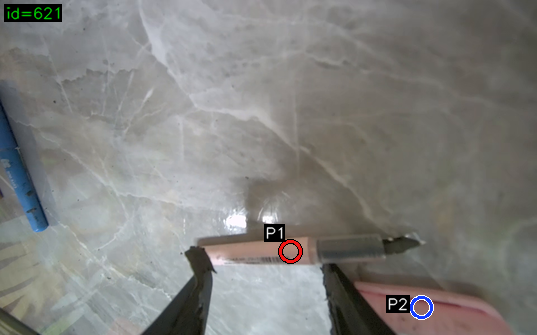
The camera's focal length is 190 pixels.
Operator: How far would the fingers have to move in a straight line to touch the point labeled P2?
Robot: 6.7cm.
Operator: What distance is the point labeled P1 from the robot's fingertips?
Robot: 1.7cm.
